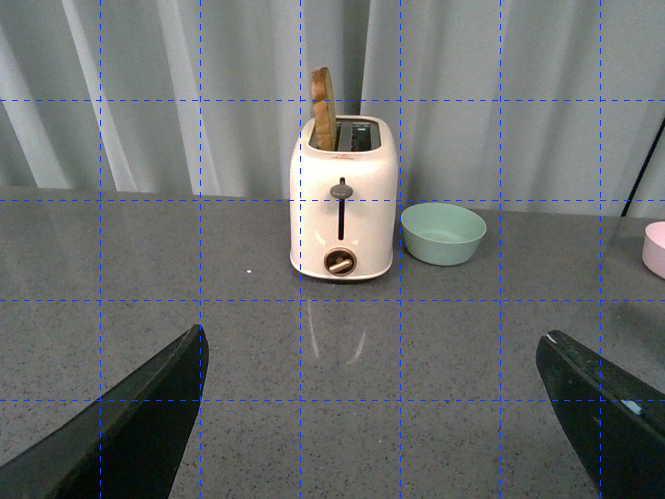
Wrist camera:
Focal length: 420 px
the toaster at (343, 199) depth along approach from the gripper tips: 34.8 centimeters
